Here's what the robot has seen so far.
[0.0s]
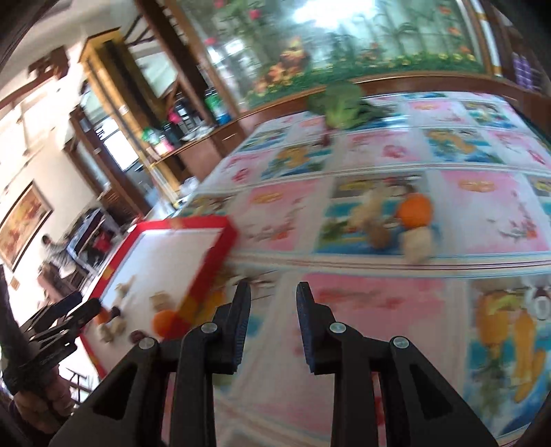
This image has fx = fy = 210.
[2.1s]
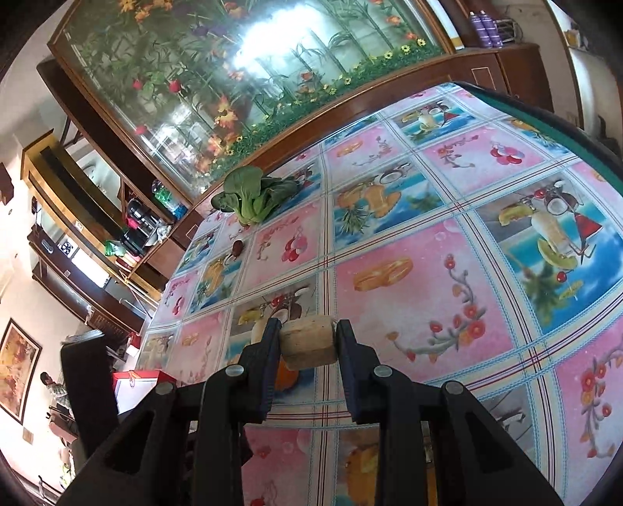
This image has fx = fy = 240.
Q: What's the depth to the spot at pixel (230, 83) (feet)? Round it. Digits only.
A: 3
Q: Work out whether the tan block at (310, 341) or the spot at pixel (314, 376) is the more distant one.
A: spot at pixel (314, 376)
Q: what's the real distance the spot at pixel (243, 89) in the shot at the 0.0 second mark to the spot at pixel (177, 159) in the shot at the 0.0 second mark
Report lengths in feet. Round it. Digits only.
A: 4
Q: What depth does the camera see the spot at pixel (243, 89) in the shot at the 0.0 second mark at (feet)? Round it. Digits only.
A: 4
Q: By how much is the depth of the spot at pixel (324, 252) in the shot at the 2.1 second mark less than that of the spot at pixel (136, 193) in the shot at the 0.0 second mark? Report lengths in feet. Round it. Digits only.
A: 9
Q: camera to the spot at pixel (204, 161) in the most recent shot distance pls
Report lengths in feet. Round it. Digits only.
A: 4
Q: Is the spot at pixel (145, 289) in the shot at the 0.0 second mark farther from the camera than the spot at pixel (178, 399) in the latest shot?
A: yes
